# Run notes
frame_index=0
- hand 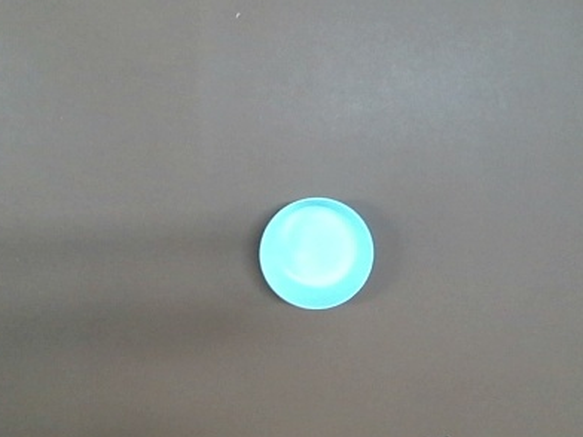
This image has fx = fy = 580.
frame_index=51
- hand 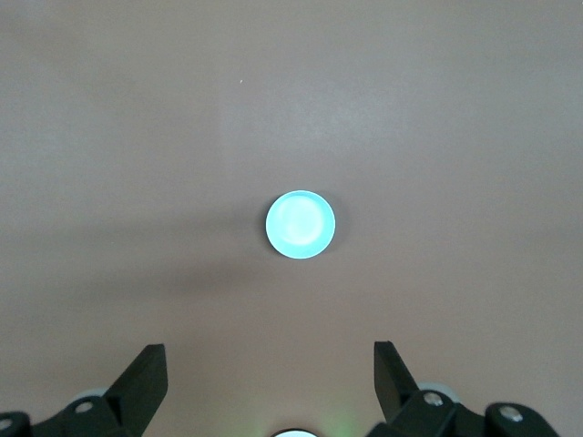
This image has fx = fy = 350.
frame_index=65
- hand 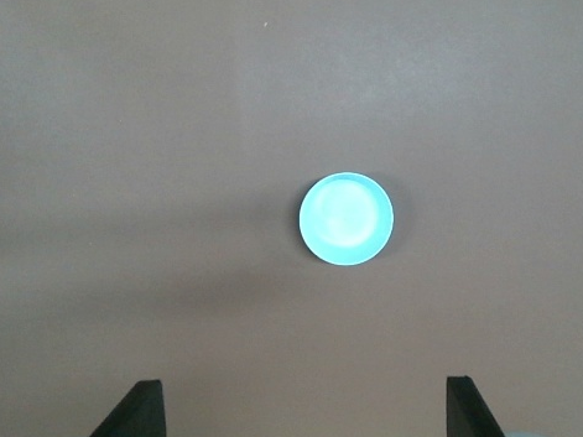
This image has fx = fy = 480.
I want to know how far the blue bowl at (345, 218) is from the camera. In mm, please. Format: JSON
{"estimate_mm": 647}
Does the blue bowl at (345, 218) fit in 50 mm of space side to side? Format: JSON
{"estimate": false}
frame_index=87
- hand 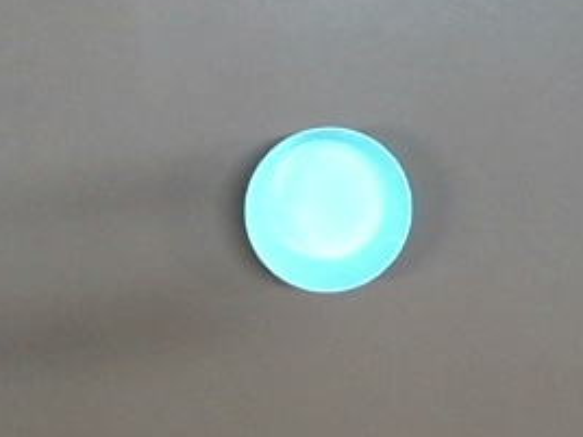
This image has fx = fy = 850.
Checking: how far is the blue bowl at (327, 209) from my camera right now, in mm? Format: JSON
{"estimate_mm": 638}
